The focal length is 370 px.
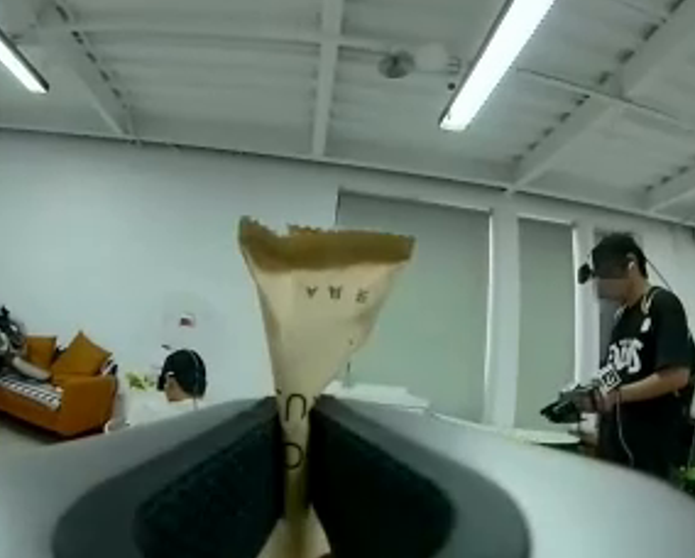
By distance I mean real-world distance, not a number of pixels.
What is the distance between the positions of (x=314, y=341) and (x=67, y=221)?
12.203 feet

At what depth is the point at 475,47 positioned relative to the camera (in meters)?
1.880

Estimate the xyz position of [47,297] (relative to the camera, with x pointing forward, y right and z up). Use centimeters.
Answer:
(267.1, -261.0, -25.1)

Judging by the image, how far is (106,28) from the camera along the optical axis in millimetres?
1708

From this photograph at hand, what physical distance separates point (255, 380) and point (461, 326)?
180.0 centimetres

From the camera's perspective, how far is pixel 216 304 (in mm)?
2895

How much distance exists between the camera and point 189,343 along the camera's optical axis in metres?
2.666

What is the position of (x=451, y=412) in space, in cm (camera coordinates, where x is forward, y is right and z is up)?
(315.8, 89.7, -115.4)

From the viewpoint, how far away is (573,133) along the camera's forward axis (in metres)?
2.358

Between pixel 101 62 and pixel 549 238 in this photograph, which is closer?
pixel 101 62

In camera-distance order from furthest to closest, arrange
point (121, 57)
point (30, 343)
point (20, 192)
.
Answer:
point (20, 192), point (30, 343), point (121, 57)

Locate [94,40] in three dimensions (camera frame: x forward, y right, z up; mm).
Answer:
(1846, -1729, 1602)

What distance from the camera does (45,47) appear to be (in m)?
1.820

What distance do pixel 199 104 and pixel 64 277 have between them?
1945 millimetres

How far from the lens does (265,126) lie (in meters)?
2.924

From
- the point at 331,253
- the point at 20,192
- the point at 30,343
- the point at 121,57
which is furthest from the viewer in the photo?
the point at 20,192

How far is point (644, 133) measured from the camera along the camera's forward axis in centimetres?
242.3

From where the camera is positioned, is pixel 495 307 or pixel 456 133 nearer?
pixel 456 133

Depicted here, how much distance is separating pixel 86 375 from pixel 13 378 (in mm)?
557

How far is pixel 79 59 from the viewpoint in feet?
6.347

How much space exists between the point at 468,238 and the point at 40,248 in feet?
13.043

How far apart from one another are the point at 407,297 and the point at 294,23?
230.7 centimetres

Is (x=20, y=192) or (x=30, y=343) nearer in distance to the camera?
(x=30, y=343)
